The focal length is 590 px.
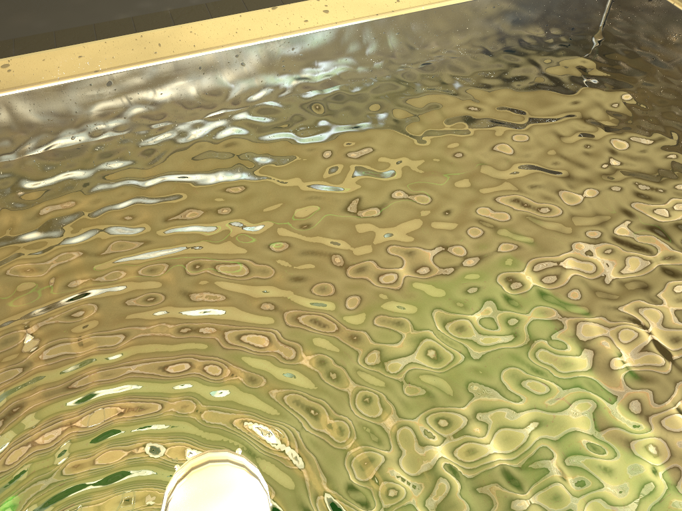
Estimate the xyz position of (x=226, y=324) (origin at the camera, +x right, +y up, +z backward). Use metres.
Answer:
(-0.14, -0.09, -0.71)

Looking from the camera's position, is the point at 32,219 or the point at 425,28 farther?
the point at 425,28

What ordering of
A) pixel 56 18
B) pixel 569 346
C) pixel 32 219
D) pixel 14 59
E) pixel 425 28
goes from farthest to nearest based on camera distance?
pixel 56 18 > pixel 425 28 > pixel 14 59 > pixel 32 219 > pixel 569 346

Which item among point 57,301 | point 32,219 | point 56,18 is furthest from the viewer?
point 56,18

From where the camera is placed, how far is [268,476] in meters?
0.60

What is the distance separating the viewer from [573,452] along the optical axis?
609 millimetres

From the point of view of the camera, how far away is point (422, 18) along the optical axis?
3.28 feet

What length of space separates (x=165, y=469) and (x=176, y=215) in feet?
1.18

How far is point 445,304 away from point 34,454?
0.49 m

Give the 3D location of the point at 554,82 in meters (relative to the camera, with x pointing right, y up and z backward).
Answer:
(0.38, 0.29, -1.04)

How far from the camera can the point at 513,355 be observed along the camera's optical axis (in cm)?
69

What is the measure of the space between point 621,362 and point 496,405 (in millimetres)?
163

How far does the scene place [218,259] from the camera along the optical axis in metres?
0.78

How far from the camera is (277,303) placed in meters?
0.73

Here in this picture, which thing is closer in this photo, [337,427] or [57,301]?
[337,427]

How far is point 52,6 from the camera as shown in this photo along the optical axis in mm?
2531

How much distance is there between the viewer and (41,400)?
65 cm

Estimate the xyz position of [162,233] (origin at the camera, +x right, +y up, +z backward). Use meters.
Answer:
(-0.25, 0.02, -0.82)

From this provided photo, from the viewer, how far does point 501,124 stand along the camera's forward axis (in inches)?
37.7

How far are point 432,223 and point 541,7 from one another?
529 millimetres

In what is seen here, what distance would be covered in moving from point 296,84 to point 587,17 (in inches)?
23.0

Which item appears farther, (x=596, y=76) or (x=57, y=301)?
(x=596, y=76)

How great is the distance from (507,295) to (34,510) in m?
0.57
